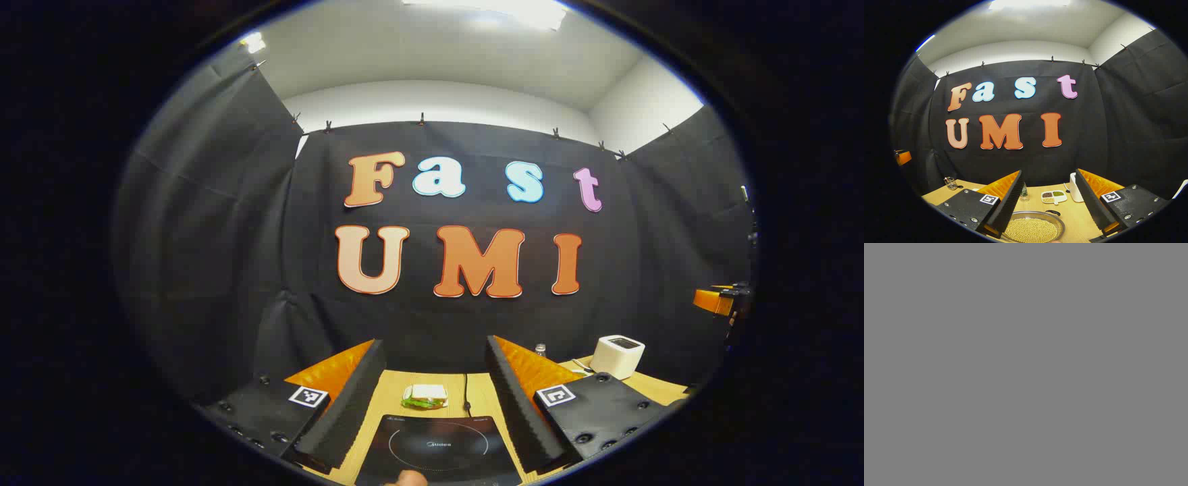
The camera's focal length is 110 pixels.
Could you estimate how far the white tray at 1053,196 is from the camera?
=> 0.466 meters
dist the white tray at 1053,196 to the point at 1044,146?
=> 0.431 meters
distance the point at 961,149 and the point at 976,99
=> 0.528 meters
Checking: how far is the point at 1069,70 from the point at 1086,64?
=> 0.301 meters
